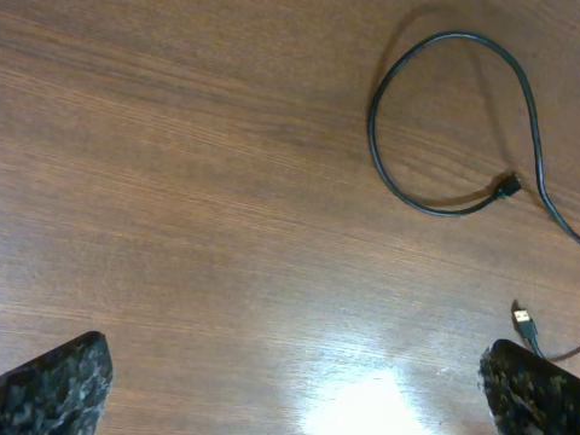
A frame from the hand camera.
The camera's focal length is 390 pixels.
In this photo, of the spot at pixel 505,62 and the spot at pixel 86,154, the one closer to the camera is the spot at pixel 86,154.
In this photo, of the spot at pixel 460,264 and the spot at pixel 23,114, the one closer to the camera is the spot at pixel 23,114.
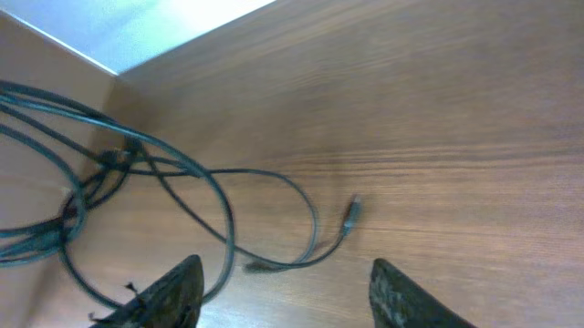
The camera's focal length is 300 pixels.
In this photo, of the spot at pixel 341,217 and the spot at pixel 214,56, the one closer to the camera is the spot at pixel 341,217.
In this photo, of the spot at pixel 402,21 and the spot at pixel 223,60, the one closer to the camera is the spot at pixel 402,21.
